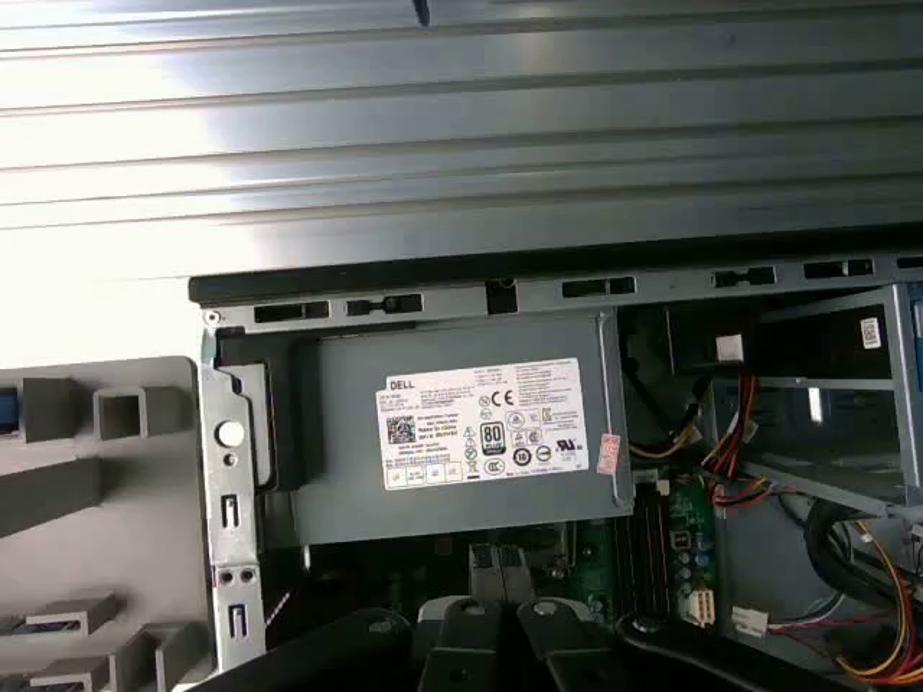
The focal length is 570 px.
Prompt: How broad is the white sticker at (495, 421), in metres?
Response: 0.042 metres

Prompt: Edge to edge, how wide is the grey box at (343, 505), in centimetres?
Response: 7.7 centimetres

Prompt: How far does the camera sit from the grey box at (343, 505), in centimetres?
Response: 21.3 centimetres

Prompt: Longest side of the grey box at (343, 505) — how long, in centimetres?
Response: 11.7 centimetres

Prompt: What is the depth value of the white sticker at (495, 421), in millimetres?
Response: 216 millimetres

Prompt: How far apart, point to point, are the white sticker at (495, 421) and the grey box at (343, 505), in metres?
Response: 0.065 metres

